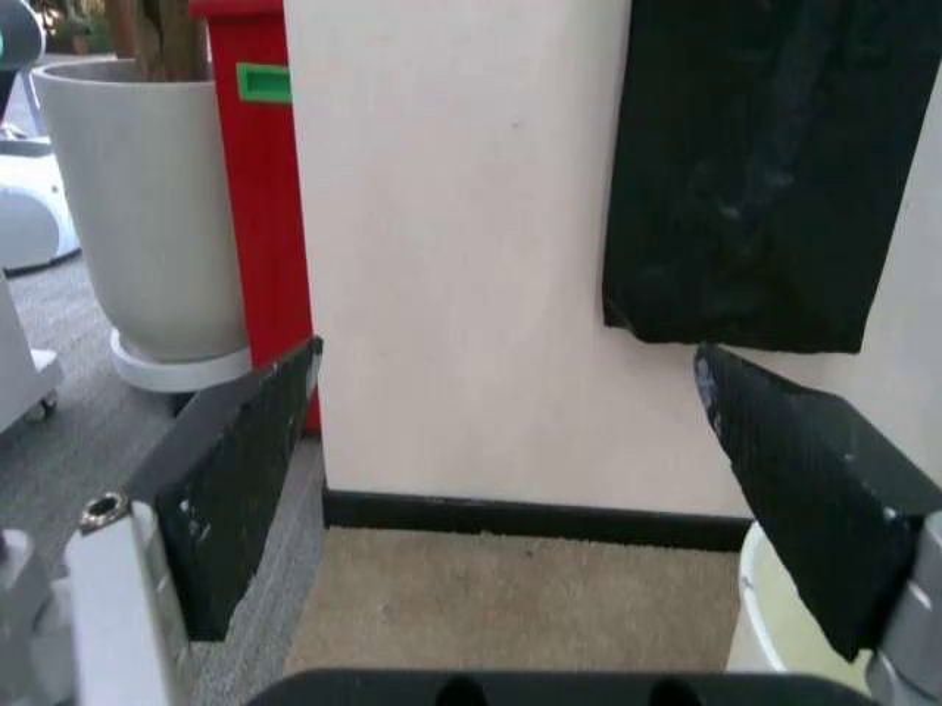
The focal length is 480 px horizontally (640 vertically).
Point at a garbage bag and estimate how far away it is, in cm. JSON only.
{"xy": [770, 118], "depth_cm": 51.8}
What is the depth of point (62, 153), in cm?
80.1
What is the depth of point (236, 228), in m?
0.788
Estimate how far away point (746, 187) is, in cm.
54.4
